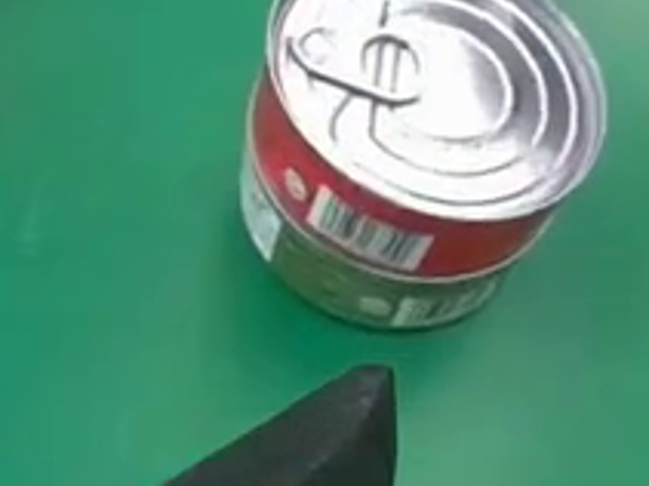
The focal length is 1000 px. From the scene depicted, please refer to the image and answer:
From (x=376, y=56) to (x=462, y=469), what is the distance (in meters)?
0.11

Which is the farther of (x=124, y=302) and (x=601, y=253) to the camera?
(x=601, y=253)

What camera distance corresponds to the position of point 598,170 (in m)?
0.32

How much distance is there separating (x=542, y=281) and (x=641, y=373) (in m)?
0.04

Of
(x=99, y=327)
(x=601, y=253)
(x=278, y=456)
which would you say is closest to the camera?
(x=278, y=456)

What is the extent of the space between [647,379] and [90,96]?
0.18 m

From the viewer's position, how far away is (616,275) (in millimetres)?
296

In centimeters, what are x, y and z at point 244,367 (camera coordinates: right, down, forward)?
(-1.9, 3.2, 26.4)

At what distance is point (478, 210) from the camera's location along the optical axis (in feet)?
0.74

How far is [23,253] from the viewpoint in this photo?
0.890 ft

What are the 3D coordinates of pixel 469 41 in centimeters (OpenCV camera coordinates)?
(3.7, -5.1, 25.1)

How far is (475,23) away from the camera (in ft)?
0.83

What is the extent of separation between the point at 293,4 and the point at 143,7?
88 millimetres

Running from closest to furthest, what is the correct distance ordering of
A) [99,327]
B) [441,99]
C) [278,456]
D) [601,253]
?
[278,456] → [441,99] → [99,327] → [601,253]

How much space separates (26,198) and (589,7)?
200 millimetres

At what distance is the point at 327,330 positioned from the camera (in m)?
0.27

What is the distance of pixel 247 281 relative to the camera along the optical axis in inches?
10.88

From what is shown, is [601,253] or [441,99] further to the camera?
[601,253]

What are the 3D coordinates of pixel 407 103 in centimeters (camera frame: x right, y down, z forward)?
(2.0, -3.3, 23.8)

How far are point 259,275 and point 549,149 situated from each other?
3.42 inches

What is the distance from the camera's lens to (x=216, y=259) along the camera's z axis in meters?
0.28

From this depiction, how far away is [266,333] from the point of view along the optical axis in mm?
270
